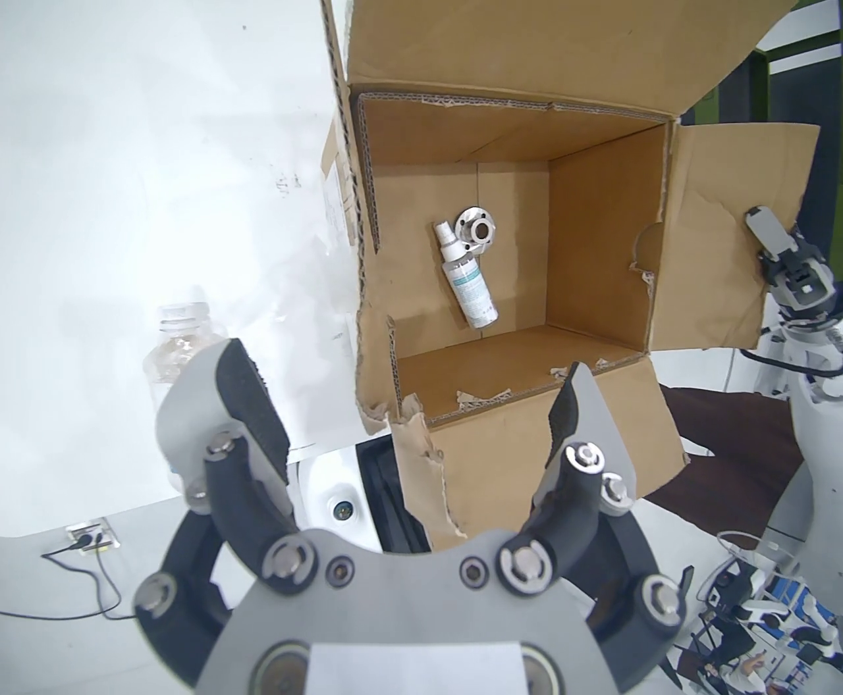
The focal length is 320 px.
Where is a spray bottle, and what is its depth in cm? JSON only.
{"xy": [461, 266], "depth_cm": 34.7}
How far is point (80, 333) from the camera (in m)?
0.278
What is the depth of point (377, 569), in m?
0.055
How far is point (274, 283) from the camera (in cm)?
33.3
